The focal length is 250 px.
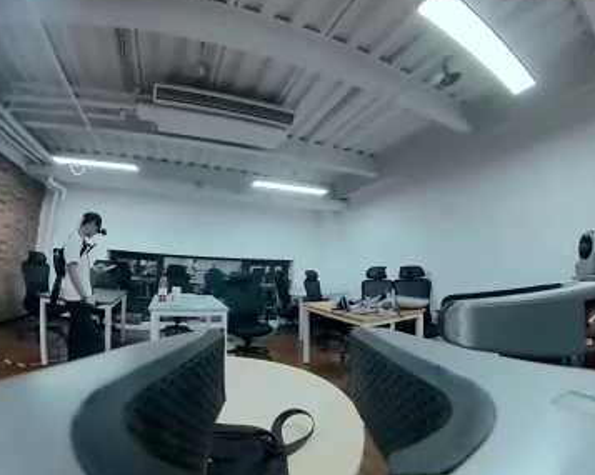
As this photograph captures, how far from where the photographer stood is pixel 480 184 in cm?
247.3

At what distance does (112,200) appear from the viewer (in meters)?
3.835

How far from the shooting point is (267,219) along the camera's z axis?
16.481 ft

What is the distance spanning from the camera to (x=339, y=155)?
144.40 inches

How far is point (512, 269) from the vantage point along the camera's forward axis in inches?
85.68

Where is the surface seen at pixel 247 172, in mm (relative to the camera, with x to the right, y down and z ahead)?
(-944, -1218, 4548)

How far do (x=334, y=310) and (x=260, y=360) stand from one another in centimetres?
151.0

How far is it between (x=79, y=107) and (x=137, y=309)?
140.64 inches

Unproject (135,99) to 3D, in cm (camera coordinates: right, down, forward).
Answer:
(-165.8, -137.7, 204.9)

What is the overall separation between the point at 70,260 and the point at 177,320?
101.65 inches

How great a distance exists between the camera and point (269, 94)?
242.6cm

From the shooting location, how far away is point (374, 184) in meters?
4.128

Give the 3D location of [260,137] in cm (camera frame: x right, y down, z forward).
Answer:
(-42.1, -114.2, 270.2)

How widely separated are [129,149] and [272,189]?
259.8 cm

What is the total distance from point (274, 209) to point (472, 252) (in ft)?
11.843

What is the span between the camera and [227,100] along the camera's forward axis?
2.101 metres

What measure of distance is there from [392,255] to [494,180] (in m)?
1.848

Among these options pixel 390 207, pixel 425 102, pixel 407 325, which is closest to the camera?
pixel 425 102

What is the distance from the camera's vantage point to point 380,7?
1336 millimetres

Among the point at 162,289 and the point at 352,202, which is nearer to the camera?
the point at 162,289

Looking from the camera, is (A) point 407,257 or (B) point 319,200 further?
(B) point 319,200

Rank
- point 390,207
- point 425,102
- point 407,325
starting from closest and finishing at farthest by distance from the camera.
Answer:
1. point 425,102
2. point 407,325
3. point 390,207

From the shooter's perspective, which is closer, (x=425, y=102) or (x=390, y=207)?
(x=425, y=102)
